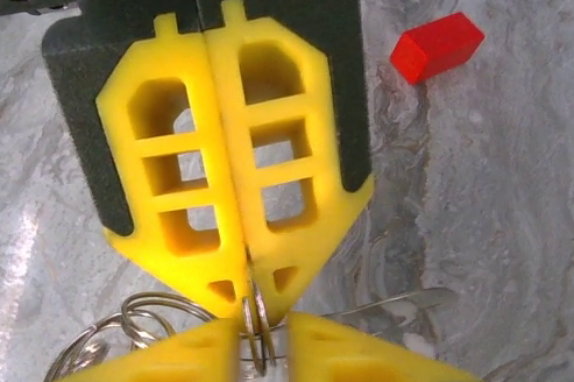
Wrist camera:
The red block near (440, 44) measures 3.8 cm across.
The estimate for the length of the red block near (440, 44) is 6.8 cm.
